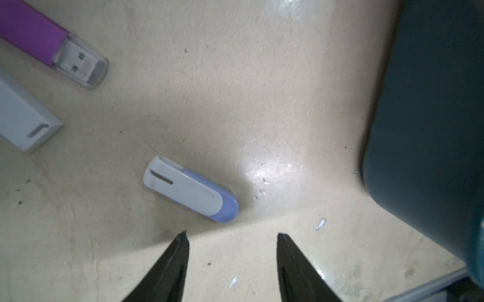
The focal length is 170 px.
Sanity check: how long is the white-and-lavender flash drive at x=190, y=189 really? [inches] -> 2.4in
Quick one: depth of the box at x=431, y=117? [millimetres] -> 85mm
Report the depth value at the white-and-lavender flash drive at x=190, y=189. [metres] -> 0.099m
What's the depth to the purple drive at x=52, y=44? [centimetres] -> 7.3cm
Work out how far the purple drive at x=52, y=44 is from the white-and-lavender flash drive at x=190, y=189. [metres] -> 0.088m
